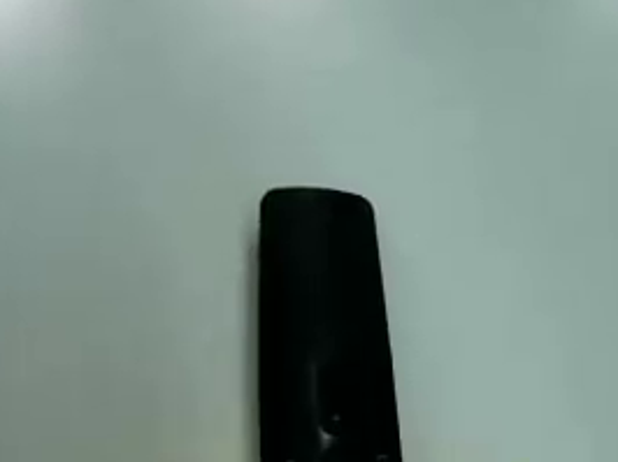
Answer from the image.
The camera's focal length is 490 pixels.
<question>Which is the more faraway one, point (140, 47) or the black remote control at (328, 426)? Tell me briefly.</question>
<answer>For point (140, 47) versus the black remote control at (328, 426), the deeper object is point (140, 47).</answer>
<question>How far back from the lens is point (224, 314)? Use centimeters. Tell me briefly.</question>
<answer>Point (224, 314) sits 14.9 cm from the camera.</answer>
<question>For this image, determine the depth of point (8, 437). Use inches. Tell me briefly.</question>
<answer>The distance from the camera to point (8, 437) is 5.0 in.</answer>
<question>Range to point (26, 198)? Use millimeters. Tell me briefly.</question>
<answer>Measured from the camera, point (26, 198) is 175 mm away.</answer>
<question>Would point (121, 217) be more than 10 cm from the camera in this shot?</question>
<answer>Yes.</answer>
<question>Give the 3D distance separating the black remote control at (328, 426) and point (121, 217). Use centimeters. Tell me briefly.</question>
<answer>As the crow flies, the black remote control at (328, 426) to point (121, 217) is 10.5 cm.</answer>
